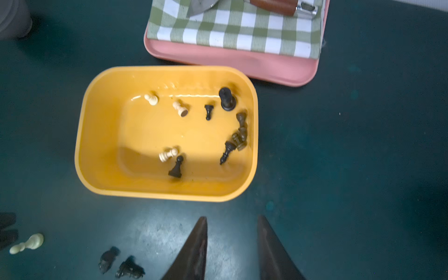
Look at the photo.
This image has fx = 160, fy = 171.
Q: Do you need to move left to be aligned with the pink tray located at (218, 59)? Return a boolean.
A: True
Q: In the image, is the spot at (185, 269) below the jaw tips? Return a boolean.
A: True
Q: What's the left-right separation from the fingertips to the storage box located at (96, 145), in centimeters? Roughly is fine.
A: 20 left
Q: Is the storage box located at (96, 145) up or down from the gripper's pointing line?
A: down
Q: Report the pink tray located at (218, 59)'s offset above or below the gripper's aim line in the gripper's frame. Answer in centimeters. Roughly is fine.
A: 8 up
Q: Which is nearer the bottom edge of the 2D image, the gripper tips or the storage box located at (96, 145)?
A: The gripper tips
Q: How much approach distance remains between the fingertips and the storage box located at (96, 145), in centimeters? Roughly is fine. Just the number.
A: 14
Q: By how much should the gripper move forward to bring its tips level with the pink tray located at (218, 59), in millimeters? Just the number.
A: 248
